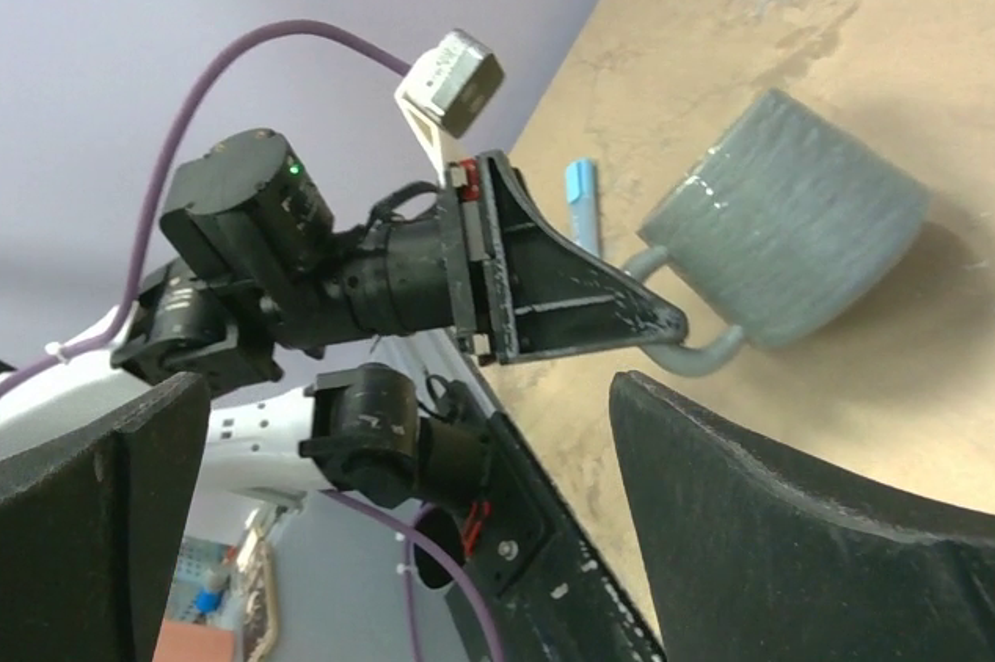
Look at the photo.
1. What's the along-axis gap between the gripper tips and the mug at 783,226? Roughly is fine.
12 cm or so.
2. How far must the jaws travel forward to reach the level of the handle at 688,360? Roughly is fine.
It's 10 cm.
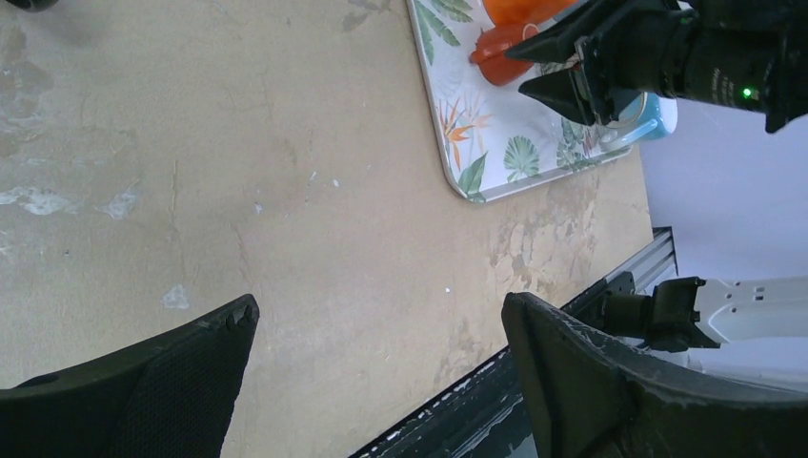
3. What's the along-axis gap between the gripper tips and the leaf-print tray at 512,147? Roughly is fine.
33 cm or so.
4. How far must the jaws travel forward to reach the level of the orange mug at 500,69? Roughly is fine.
It's 36 cm.
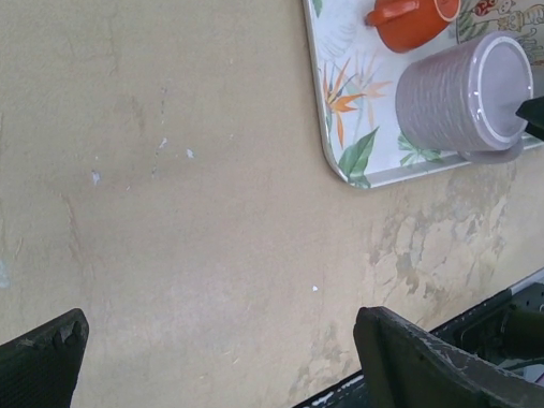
5. What's the along-axis gap between the gripper tips and the handle at 388,12? Roughly is fine.
33 cm or so.
6. How far must the jaws travel forward to reach the level of the mug at 416,3? Roughly is fine.
It's 33 cm.
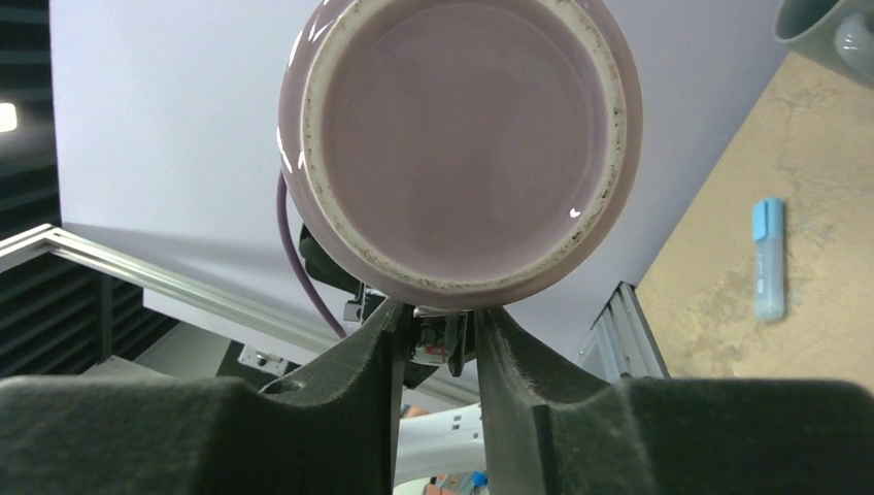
7. What's the along-axis gap between the gripper tips and the light blue marker at 769,229? Roughly is fine.
18 cm or so.
8. How far must the jaws travel forward to reach the level of the handle at 853,36? Roughly is fine.
It's 21 cm.
